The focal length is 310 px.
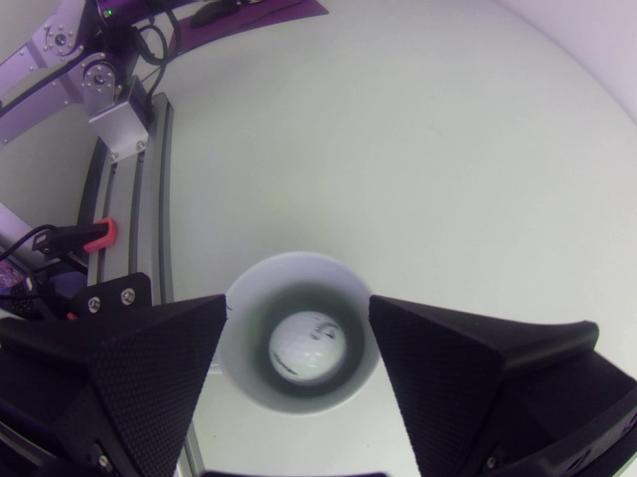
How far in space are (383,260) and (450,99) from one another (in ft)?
0.845

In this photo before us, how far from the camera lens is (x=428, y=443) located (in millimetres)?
72

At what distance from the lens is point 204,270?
10.43 inches

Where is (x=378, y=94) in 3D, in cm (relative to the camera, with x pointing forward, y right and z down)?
(36.1, 8.1, -18.7)

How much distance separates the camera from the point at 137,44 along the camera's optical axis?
0.725 feet

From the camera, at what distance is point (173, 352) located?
0.242ft

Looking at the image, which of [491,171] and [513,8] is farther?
[513,8]

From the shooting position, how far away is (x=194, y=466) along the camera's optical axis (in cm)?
17.6

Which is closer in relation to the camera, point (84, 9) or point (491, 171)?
point (84, 9)

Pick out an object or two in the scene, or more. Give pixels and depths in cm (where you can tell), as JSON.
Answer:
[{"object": "white golf ball", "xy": [307, 345]}, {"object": "white cup", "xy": [300, 264], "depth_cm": 15.7}]

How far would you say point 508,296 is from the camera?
231 mm

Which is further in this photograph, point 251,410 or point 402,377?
point 251,410

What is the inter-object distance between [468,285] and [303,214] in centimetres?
16.4

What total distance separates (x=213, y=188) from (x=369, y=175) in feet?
0.534

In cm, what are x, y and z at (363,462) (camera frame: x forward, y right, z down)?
(18.1, 3.6, 17.0)

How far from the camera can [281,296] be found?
0.569ft

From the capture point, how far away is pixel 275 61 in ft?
1.371

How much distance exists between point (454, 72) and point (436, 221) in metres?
0.280
